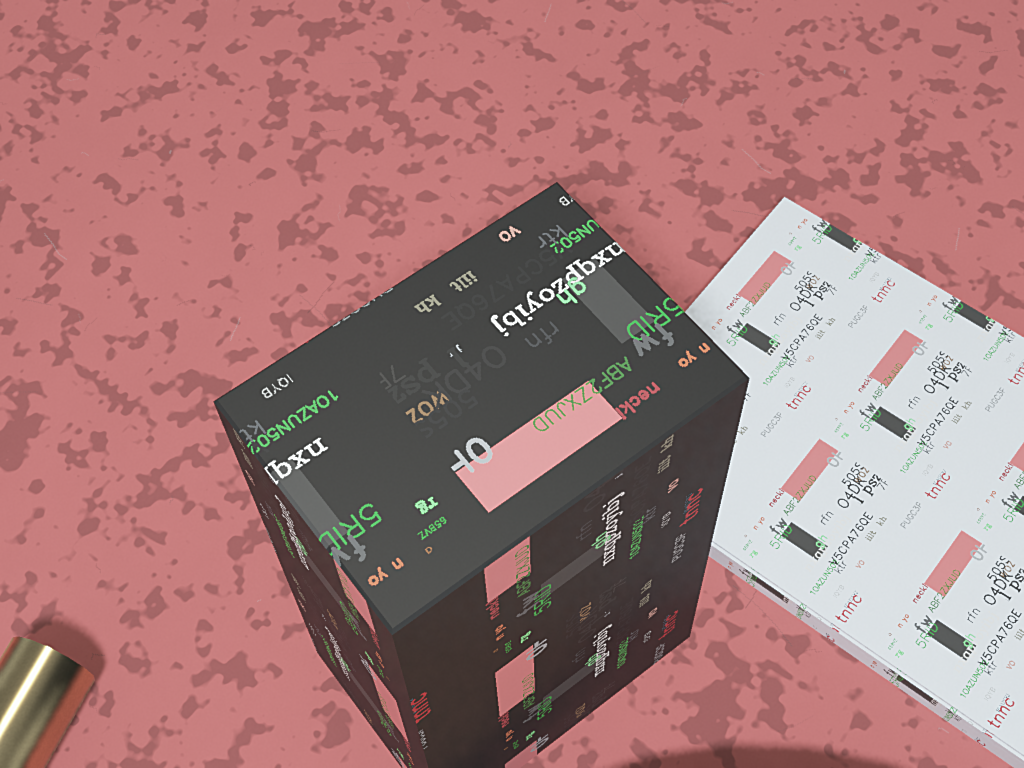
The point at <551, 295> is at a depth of 32cm.
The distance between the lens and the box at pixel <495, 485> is 30cm.
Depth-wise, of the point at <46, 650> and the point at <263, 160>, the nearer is the point at <46, 650>.
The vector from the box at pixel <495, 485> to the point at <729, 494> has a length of 18cm.
